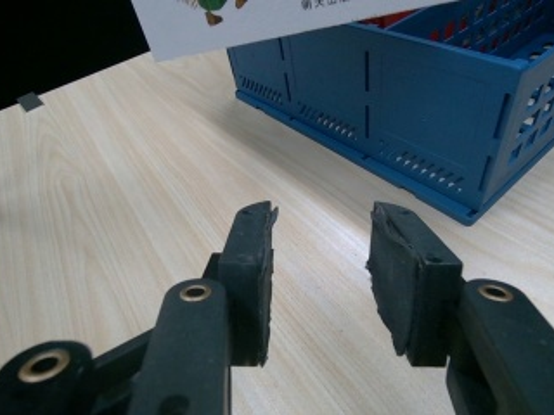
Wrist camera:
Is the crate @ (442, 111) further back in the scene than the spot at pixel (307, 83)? No
